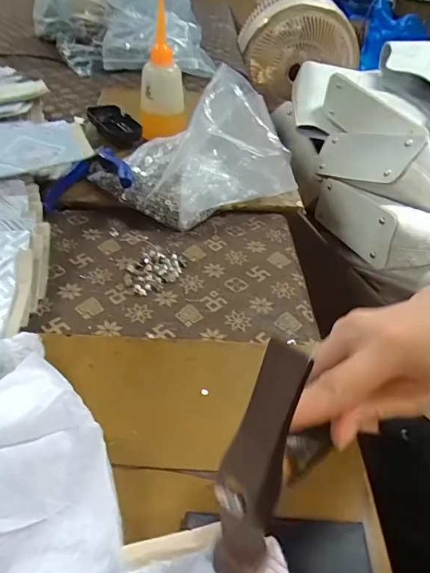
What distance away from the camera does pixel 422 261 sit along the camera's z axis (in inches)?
25.08

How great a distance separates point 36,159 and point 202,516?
1.305 feet

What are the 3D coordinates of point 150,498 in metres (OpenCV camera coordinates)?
(-0.041, 0.136, 0.269)

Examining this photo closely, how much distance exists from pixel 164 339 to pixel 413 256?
432 mm

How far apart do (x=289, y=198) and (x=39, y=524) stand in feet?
1.428

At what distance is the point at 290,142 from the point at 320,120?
0.076 meters

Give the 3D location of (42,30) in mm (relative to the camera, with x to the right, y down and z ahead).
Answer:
(-420, -625, 1022)

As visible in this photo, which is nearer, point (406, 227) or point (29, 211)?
point (29, 211)

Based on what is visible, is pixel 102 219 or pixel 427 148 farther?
pixel 427 148

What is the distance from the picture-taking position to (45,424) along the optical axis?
25.2 centimetres

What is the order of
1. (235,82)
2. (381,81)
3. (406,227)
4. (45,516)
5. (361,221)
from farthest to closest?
(381,81), (361,221), (406,227), (235,82), (45,516)

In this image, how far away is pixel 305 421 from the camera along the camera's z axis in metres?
0.209

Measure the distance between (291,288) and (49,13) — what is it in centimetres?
91.0

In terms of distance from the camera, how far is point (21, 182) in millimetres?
450

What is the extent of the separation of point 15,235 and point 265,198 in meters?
0.290

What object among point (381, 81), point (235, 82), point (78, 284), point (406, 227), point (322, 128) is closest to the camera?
point (78, 284)

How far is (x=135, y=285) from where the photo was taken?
421 mm

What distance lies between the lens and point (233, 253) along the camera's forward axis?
1.542ft

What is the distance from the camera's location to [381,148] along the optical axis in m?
0.749

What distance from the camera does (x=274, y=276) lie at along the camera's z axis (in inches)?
17.47

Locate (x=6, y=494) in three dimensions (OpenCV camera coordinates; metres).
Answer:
(-0.119, 0.119, 0.239)

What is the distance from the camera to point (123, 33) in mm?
875

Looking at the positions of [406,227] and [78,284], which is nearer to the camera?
[78,284]
